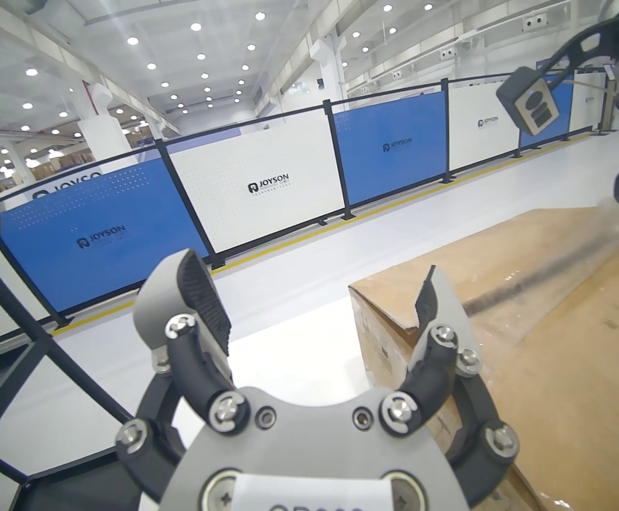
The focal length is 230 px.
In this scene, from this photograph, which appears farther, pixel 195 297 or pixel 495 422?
pixel 195 297

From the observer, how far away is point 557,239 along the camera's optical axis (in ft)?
0.712

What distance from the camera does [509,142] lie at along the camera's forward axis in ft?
10.054

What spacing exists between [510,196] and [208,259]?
3.073 m

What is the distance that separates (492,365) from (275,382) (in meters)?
0.318

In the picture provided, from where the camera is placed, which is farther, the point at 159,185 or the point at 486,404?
the point at 159,185

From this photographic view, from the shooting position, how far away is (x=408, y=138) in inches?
101.01

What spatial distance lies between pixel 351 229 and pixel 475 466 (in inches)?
92.03

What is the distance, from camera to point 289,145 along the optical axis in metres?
2.182

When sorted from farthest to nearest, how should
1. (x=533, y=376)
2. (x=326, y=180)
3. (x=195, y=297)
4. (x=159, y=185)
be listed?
(x=326, y=180), (x=159, y=185), (x=533, y=376), (x=195, y=297)

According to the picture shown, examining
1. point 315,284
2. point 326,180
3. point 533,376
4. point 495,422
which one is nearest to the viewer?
point 495,422

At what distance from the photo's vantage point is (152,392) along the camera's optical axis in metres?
0.073

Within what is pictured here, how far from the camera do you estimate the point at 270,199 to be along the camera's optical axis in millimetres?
2296

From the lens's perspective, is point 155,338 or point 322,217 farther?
point 322,217

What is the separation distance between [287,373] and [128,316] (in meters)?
2.066

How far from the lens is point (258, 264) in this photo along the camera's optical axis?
7.008 feet

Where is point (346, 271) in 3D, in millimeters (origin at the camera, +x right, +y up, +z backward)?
(231, -117, -1697)

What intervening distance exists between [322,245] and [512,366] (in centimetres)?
205.6

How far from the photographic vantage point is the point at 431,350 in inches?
3.13

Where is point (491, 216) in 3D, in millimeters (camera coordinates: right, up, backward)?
(1508, 337, -1940)

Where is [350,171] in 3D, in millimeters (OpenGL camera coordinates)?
(379, 909, -2476)

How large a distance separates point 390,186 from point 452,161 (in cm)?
95.7

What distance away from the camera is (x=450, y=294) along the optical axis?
104 millimetres
